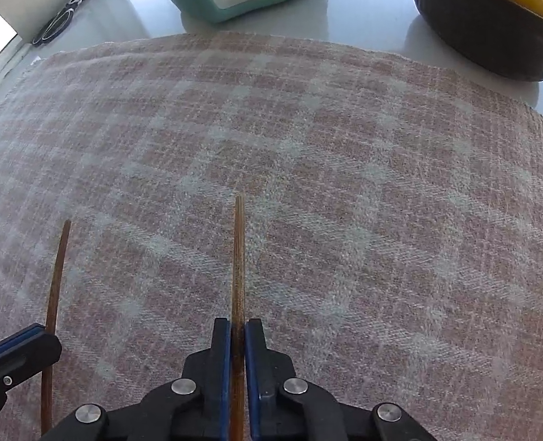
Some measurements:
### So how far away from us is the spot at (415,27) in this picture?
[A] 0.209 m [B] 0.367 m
A

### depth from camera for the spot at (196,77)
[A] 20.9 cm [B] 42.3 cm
A

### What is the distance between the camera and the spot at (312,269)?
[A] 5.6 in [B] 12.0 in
A

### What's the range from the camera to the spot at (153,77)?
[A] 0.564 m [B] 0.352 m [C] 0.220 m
C

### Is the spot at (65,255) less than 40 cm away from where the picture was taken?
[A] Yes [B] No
A

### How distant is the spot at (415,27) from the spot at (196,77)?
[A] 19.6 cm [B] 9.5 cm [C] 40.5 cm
A

